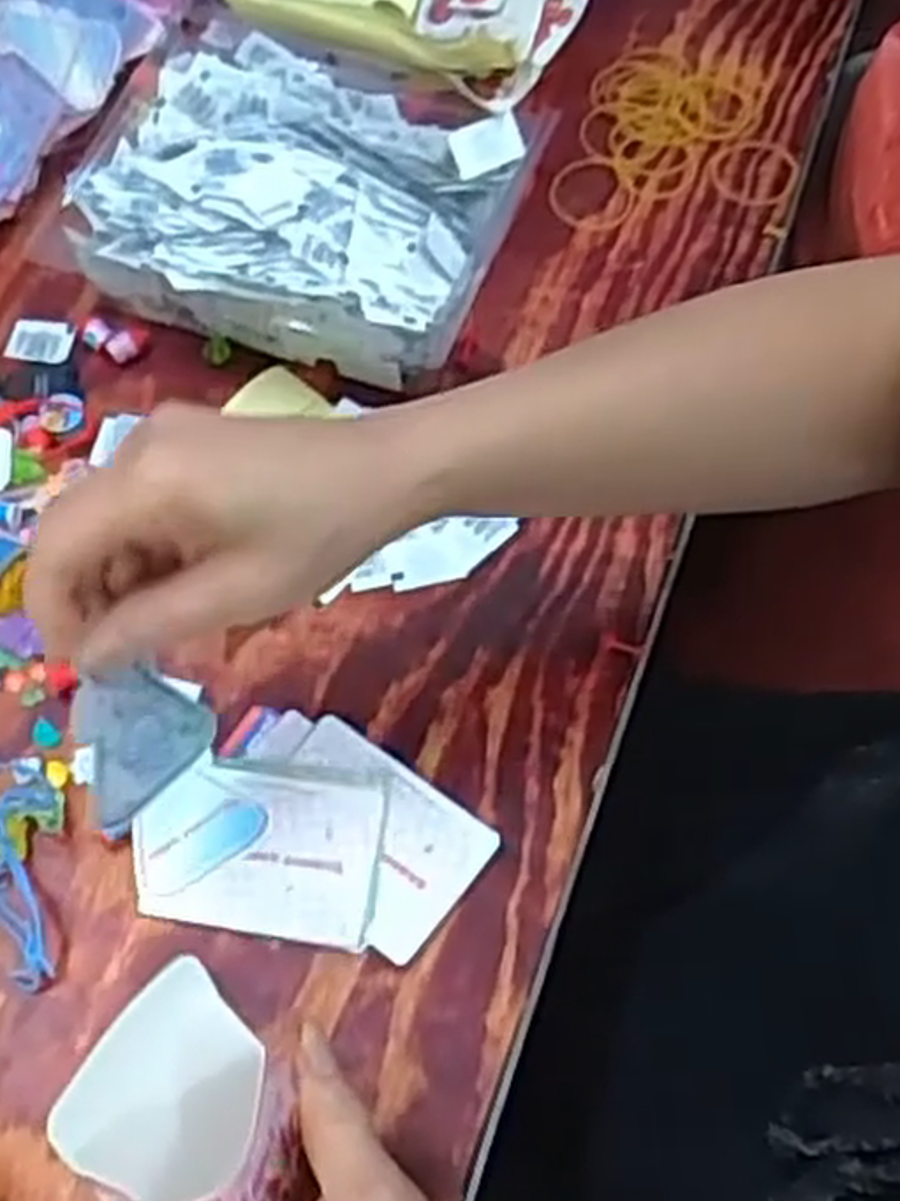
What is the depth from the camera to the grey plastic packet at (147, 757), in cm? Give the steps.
Edges: (116, 669), (116, 838)
True size across the view ≈ 5.9 cm
Size in pixels = 838 − 669 = 169 px
Focal length ≈ 1300 px
Distance from the camera = focal length × true size ÷ size in pixels = 1300 × 5.9 ÷ 169 = 45.4 cm
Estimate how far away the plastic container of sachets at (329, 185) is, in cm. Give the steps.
Edges: (98, 136), (488, 272)
True size across the view ≈ 20.2 cm
Size in pixels = √((488 − 98)² + (272 − 136)²) = 413 px
Distance from the camera = focal length × true size ÷ size in pixels = 1300 × 20.2 ÷ 413 = 63.6 cm
